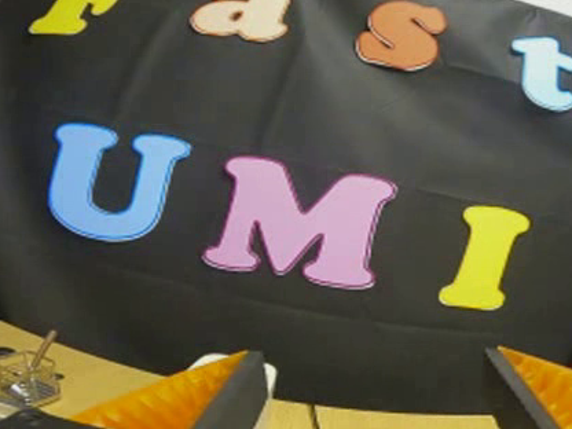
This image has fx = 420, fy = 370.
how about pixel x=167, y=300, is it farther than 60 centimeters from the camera Yep.
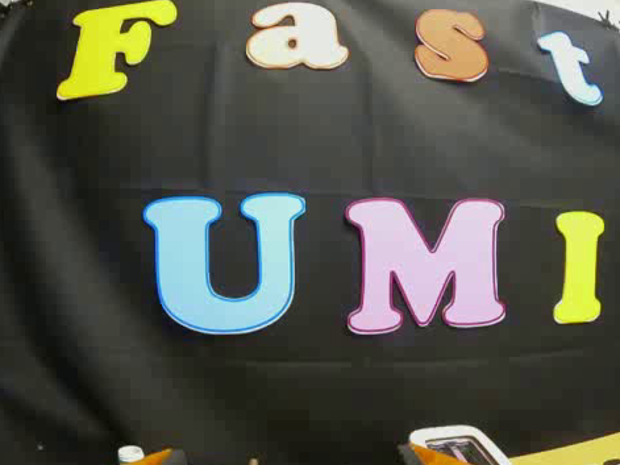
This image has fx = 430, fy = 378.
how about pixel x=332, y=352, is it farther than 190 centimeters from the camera Nope.
